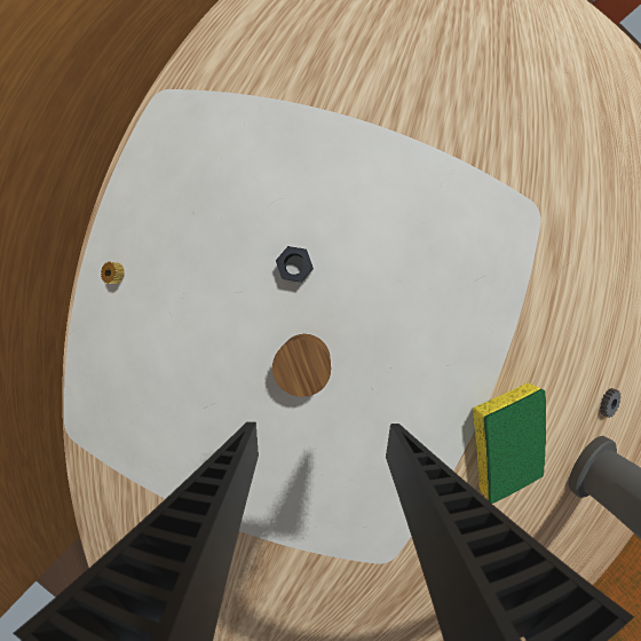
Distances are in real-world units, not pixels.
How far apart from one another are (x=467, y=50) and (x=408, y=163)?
0.684 feet

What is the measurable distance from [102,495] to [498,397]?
0.48 m

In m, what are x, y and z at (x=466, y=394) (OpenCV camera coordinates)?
(0.134, 0.068, 0.239)

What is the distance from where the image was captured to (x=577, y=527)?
255 millimetres

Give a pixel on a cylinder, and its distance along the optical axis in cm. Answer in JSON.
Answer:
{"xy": [302, 365], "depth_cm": 20.5}

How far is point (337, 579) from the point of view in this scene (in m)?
0.26

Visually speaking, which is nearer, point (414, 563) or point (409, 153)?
point (409, 153)

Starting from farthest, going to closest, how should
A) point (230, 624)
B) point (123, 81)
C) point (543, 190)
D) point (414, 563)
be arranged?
point (123, 81) → point (230, 624) → point (414, 563) → point (543, 190)

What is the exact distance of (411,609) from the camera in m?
0.27

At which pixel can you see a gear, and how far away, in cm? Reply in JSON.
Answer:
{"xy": [112, 272], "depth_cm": 22.2}

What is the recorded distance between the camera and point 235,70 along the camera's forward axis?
0.22m

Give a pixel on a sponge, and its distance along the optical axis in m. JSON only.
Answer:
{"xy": [511, 441], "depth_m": 0.212}

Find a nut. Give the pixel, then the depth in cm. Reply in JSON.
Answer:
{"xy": [283, 263], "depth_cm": 22.0}

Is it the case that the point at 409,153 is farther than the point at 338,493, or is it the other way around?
the point at 338,493

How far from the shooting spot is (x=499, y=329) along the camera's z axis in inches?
9.22

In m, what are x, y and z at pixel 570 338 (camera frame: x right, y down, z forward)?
(0.270, 0.019, 0.233)

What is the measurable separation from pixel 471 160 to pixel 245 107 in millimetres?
222

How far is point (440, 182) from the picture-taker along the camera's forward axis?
0.23 metres

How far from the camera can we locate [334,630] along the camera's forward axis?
0.898ft

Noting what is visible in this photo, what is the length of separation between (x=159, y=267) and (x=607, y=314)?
494 millimetres

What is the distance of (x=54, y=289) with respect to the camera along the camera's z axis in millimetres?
400
